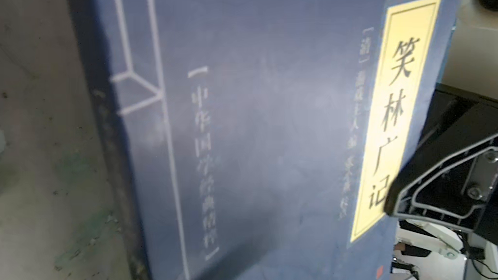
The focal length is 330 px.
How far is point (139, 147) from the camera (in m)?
0.061
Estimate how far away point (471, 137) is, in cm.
15.1
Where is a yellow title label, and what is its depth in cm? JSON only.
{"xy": [410, 18], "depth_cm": 10.6}
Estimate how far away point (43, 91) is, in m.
0.131
